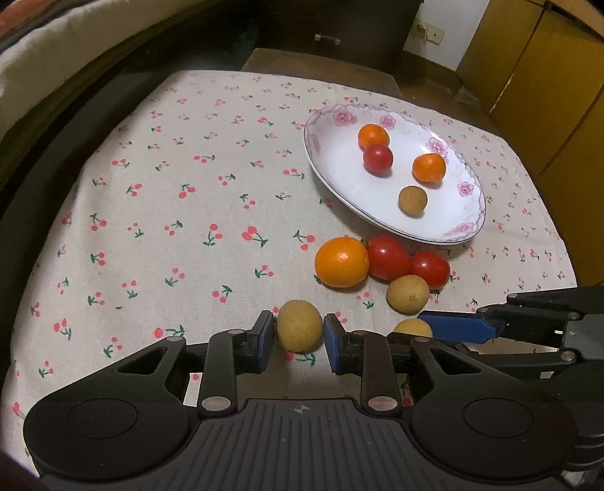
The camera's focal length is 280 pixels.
1. How much further from the camera does the spot at pixel (253,308) appear to be than the tan longan near (299,331)?
[a] 1.6 inches [b] 1.0 inches
[b]
2. For this image, determine the depth of the cherry-print cloth near (170,212).
[a] 7.8 inches [b] 4.0 inches
[a]
3. Would you say the spot at pixel (109,246) sits under 9 inches away from the camera?
[a] Yes [b] No
[a]
4. Work out which of the spot at pixel (205,242) and the spot at pixel (381,471) is closer to the camera.
[a] the spot at pixel (205,242) [b] the spot at pixel (381,471)
[b]
5. In this picture, how far from the camera is the spot at pixel (293,110)?
[a] 4.0 inches [b] 6.9 inches [c] 11.9 inches
[c]
